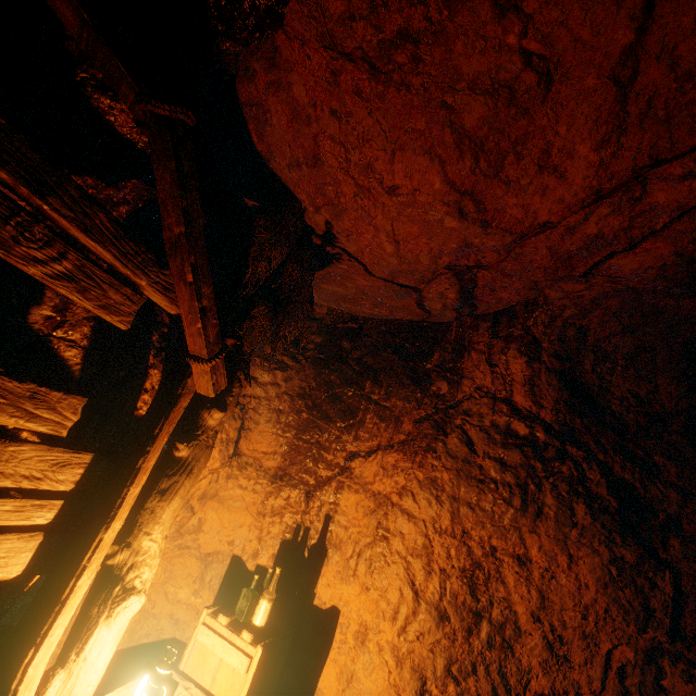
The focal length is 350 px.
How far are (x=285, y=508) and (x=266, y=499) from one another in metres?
0.24

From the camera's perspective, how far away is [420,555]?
3.28 metres

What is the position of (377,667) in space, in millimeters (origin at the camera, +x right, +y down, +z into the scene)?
(257, 2748, 2996)

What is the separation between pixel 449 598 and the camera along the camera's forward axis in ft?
10.2

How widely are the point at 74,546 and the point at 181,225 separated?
210 centimetres

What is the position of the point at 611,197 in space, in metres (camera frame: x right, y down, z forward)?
(1.56, -0.89, 2.05)

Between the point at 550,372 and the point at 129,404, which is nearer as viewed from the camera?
the point at 129,404

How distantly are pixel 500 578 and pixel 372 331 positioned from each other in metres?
2.96

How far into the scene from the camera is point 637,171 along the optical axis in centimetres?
187

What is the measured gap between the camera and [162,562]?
12.6 feet

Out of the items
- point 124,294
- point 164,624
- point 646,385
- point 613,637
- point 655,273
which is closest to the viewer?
point 124,294

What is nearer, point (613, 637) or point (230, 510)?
point (613, 637)

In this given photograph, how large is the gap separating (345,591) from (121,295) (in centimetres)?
339

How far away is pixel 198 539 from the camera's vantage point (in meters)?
3.97

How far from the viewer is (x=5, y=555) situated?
1.90 meters

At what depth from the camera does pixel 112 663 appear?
3.38m

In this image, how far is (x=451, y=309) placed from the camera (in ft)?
12.9

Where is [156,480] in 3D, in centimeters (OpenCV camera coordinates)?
(-144, 99, 262)

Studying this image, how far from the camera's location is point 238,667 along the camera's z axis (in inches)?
107

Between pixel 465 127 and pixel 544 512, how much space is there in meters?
3.26

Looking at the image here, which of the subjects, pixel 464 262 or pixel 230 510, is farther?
pixel 230 510

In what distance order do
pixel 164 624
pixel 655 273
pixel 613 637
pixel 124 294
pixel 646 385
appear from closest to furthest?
1. pixel 124 294
2. pixel 655 273
3. pixel 613 637
4. pixel 646 385
5. pixel 164 624

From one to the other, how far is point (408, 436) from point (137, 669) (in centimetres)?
358
